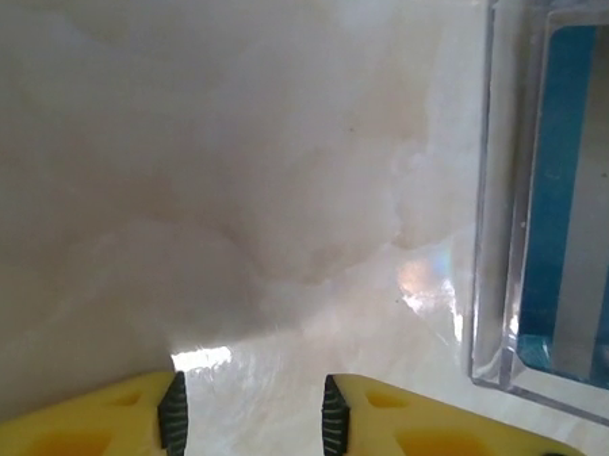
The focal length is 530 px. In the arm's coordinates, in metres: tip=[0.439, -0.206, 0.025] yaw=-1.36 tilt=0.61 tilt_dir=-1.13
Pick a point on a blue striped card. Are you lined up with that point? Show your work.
Blue striped card: pixel (585, 213)
Spot straight below the gripper: (233, 376)
Error right in the image ≈ 0.082 m
Error up in the image ≈ 0.022 m
Image right, in the arm's axes = (cos(yaw), sin(yaw)) = (cos(-1.36), sin(-1.36)) = (0.209, -0.978)
Image up, in the arm's axes = (-sin(yaw), cos(yaw)) = (0.978, 0.209)
Move = error right × image right + error up × image up = 0.082 × (0.209, -0.978) + 0.022 × (0.978, 0.209) = (0.039, -0.076) m
New position = tip + move = (0.439, -0.206) + (0.039, -0.076) = (0.478, -0.282) m
Length of the move = √(0.039² + (-0.076)²) = 0.085 m
Lined up (within 0.02 m)? 0.085 ≥ 0.02, so no
